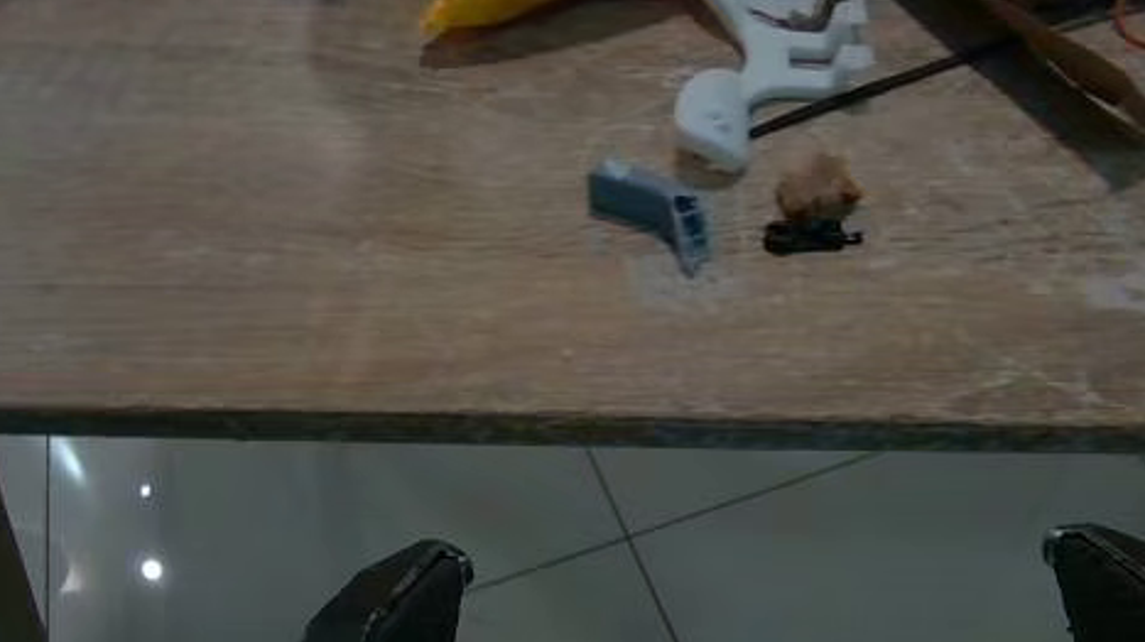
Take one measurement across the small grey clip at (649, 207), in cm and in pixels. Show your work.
Physical span ≈ 3.4 cm
Opposite edges: (591, 170), (710, 246)
Apparent span = sqrt((710 - 591)^2 + (246 - 170)^2) = 141 px
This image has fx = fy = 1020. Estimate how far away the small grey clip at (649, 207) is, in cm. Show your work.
Depth = focal length * physical span / apparent span = 1020 * 3.4 / 141 = 24.6 cm
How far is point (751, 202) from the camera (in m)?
0.245
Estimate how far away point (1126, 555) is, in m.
0.098
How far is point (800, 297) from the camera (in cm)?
22.2
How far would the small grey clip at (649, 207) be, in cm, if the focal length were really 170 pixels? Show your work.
Depth = focal length * physical span / apparent span = 170 * 3.4 / 141 = 4.1 cm
